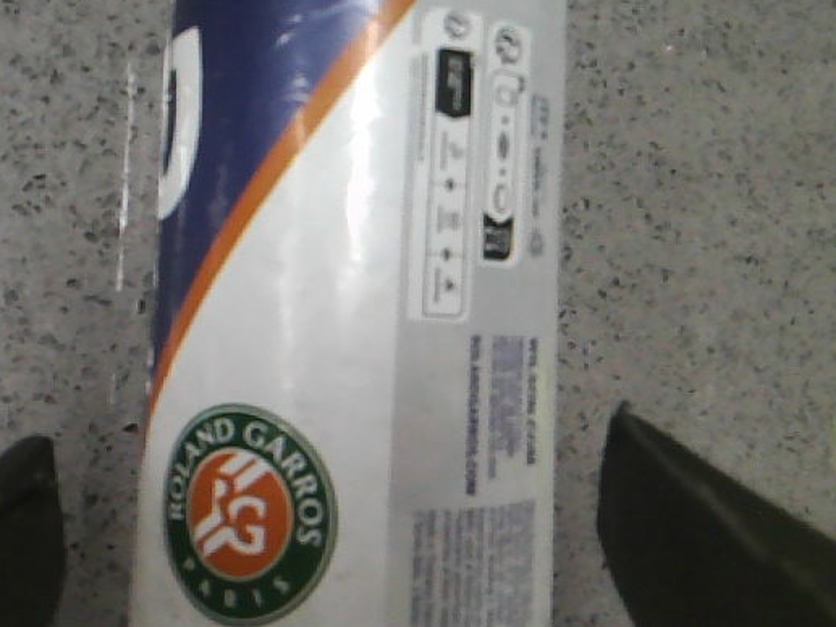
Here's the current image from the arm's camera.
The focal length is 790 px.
### Give the depth of the can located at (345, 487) relative to the camera. Give it in inches. A rough figure will do.
~4in

